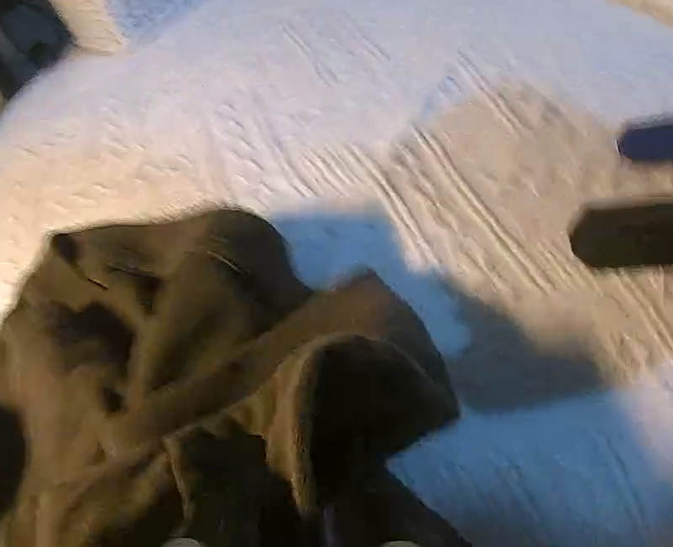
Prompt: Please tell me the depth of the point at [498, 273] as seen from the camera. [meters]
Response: Depth: 0.19 m.

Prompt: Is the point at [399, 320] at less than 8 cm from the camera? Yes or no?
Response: No.

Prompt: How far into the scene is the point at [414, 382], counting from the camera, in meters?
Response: It's 0.13 m away.

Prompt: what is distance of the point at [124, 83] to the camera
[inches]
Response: It's about 13 in away.

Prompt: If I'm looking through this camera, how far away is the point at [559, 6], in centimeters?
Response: About 29 cm.

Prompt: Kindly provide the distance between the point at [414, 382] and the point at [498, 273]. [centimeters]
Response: Roughly 8 cm in a straight line.

